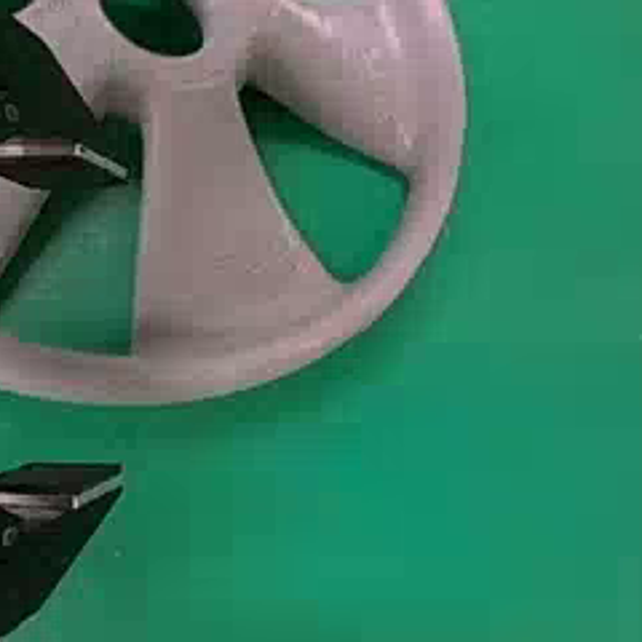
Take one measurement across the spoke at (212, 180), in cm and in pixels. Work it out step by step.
Actual size ≈ 12.6 cm
Opposite edges: (195, 90), (241, 332)
Size in the image = √((241 − 195)² + (332 − 90)²) = 246 px
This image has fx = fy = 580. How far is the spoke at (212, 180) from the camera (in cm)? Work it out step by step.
Distance from the camera = focal length × actual size / size in the image = 580 × 12.6 / 246 = 29.7 cm
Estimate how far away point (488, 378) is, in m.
0.36
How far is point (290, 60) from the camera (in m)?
0.32
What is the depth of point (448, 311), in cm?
35.4
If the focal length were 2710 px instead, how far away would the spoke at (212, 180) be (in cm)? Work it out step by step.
Distance from the camera = focal length × actual size / size in the image = 2710 × 12.6 / 246 = 138.8 cm
